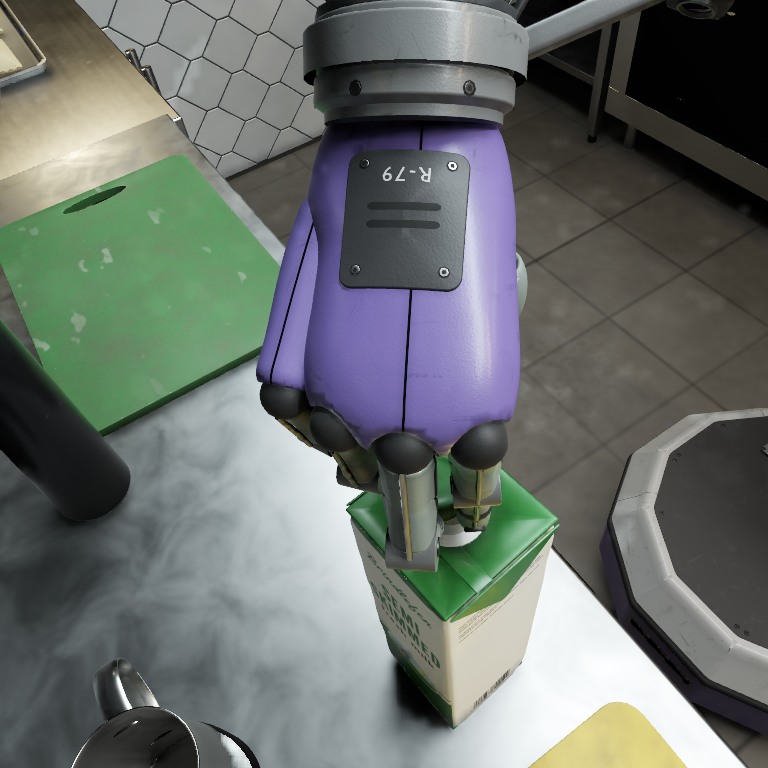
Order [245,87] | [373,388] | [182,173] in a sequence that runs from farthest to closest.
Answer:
1. [245,87]
2. [182,173]
3. [373,388]

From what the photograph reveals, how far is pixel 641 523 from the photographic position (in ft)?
3.967

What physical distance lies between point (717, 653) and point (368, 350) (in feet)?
3.744

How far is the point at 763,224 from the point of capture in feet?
6.545

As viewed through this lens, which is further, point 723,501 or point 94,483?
point 723,501

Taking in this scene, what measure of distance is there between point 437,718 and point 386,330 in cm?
35.6

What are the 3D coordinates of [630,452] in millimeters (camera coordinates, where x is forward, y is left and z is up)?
(1565, -584, -162)

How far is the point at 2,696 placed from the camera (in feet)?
1.567

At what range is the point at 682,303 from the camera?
1.834 meters

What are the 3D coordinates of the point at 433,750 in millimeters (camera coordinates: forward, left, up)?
(430, -32, -238)

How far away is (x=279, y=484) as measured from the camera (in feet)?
1.848

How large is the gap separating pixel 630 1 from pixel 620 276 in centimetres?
184.7

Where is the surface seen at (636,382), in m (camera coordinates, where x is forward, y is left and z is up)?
(1.686, -0.645, 0.004)

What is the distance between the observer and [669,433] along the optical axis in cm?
135.1

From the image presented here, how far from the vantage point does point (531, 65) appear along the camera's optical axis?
2.697m

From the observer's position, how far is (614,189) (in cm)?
216.4

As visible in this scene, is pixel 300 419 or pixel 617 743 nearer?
pixel 300 419

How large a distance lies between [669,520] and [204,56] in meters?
1.917

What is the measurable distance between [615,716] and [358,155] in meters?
0.395

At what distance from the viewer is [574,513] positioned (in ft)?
4.870

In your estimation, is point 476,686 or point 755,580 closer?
point 476,686

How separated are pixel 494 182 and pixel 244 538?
419 millimetres

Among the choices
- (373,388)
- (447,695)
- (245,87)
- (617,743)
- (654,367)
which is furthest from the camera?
(245,87)
